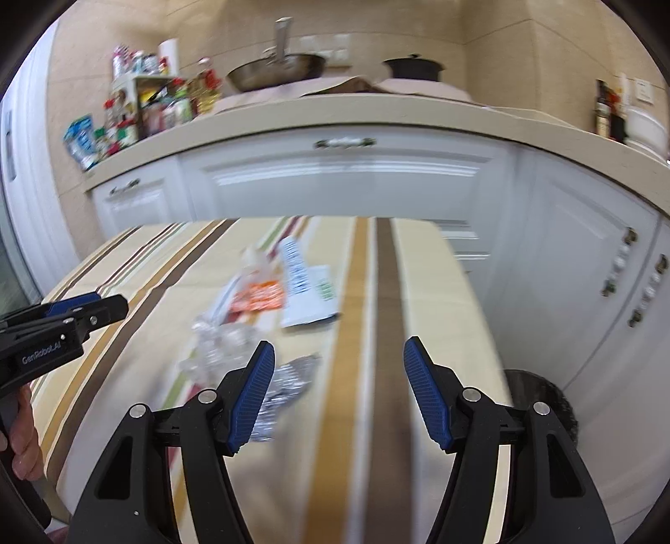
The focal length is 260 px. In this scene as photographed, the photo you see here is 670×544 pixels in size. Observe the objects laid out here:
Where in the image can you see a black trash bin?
(539, 397)

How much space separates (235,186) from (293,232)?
257 millimetres

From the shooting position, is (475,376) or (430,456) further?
(475,376)

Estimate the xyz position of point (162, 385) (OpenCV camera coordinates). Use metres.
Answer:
(-0.151, 0.090, 0.170)

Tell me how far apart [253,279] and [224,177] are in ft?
1.305

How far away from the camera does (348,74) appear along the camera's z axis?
78.0 centimetres

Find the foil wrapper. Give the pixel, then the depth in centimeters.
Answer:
[283,389], 15.8 centimeters

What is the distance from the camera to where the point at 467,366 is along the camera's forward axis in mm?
177

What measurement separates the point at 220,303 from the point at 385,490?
0.219m

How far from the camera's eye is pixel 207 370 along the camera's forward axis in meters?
0.163

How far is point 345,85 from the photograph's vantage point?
43.6 cm

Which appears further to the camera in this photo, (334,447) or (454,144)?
(454,144)

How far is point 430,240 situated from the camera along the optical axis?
1.152ft

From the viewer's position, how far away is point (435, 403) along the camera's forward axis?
0.248 feet

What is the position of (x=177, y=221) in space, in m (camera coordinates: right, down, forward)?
(-0.416, -0.154, 0.562)

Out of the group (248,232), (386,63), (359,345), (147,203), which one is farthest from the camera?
(386,63)

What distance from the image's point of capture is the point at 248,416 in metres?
0.077

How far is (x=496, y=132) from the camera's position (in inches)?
16.21

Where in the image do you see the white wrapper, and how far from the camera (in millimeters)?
[302, 288], 234 millimeters

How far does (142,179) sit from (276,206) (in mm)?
388
